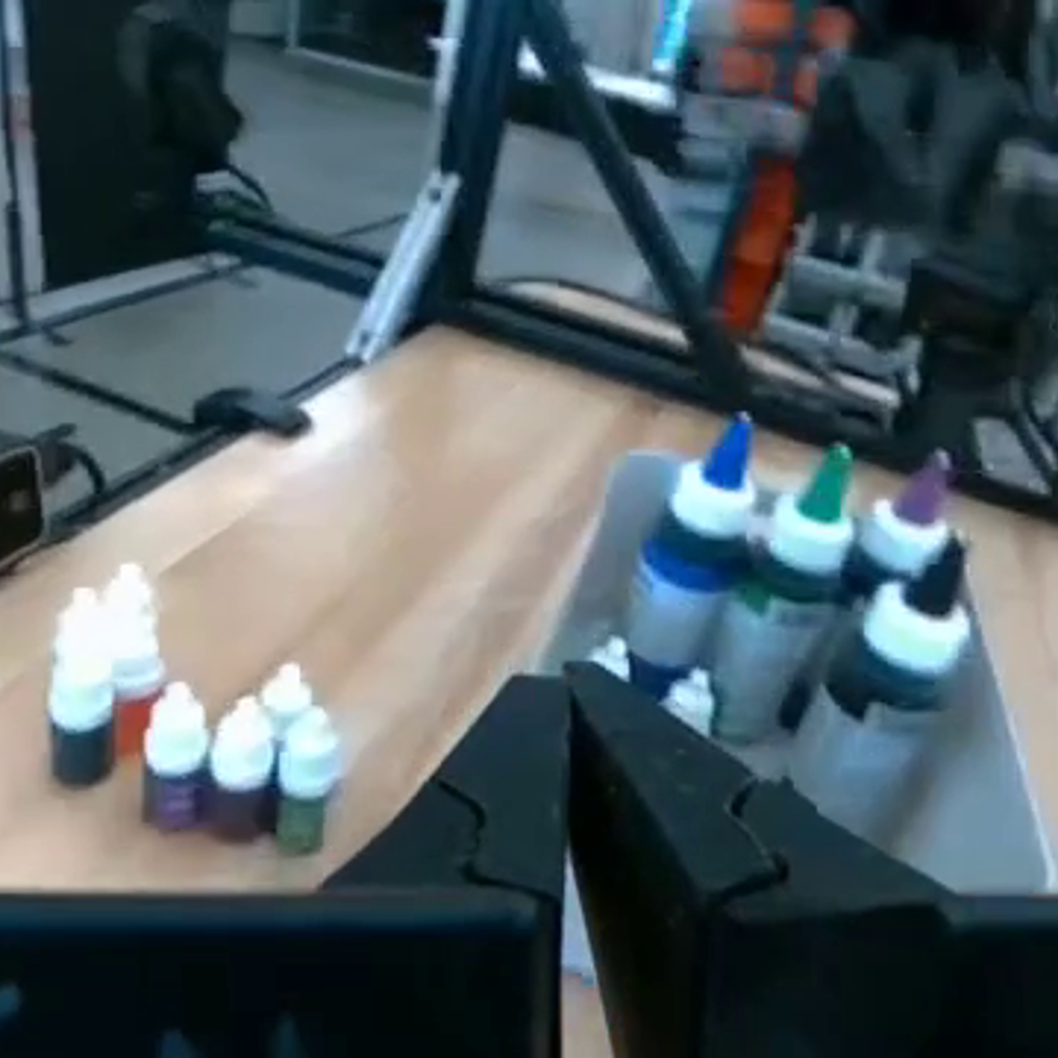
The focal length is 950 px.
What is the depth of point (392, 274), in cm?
65.2
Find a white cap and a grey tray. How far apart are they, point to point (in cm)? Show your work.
White cap: at (310, 747), depth ≈ 27.2 cm
Grey tray: at (971, 839), depth ≈ 26.4 cm
Difference in the image plane ≈ 18.8 cm
Depth difference = 27.2 − 26.4 = 0.8 cm
Total distance = √(difference in the image plane² + depth difference²) = √(18.8² + 0.8²) = 18.8 cm
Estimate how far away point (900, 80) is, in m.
0.357
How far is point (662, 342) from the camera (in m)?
0.726
